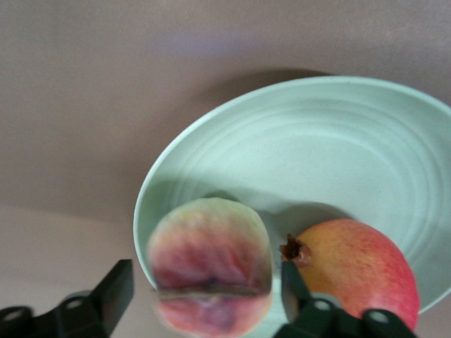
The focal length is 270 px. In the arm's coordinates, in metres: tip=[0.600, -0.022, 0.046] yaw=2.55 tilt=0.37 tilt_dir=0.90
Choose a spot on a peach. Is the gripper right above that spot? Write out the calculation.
Peach: pixel (210, 264)
Going straight down, the gripper lands at: (209, 269)
Gap right in the image ≈ 0.002 m
Gap up in the image ≈ 0.019 m
Image right, in the arm's axes = (cos(yaw), sin(yaw)) = (cos(2.55), sin(2.55)) = (-0.830, 0.558)
Image up, in the arm's axes = (-sin(yaw), cos(yaw)) = (-0.558, -0.830)
Move = gap right * image right + gap up * image up = 0.002 * (-0.830, 0.558) + 0.019 * (-0.558, -0.830) = (-0.012, -0.015) m
Goal = tip + move = (0.600, -0.022) + (-0.012, -0.015) = (0.588, -0.037) m
Distance to move = sqrt((-0.012)^2 + (-0.015)^2) = 0.019 m
Lined up (within 0.02 m)? 0.019 < 0.02, so yes
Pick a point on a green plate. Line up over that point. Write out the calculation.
Green plate: pixel (338, 141)
Going straight down, the gripper lands at: (209, 269)
Gap right in the image ≈ 0.079 m
Gap up in the image ≈ 0.066 m
Image right, in the arm's axes = (cos(yaw), sin(yaw)) = (cos(2.55), sin(2.55)) = (-0.830, 0.558)
Image up, in the arm's axes = (-sin(yaw), cos(yaw)) = (-0.558, -0.830)
Move = gap right * image right + gap up * image up = 0.079 * (-0.830, 0.558) + 0.066 * (-0.558, -0.830) = (-0.102, -0.011) m
Goal = tip + move = (0.600, -0.022) + (-0.102, -0.011) = (0.498, -0.033) m
Distance to move = sqrt((-0.102)^2 + (-0.011)^2) = 0.103 m
Already lined up (within 0.02 m)? 0.103 >= 0.02, so no
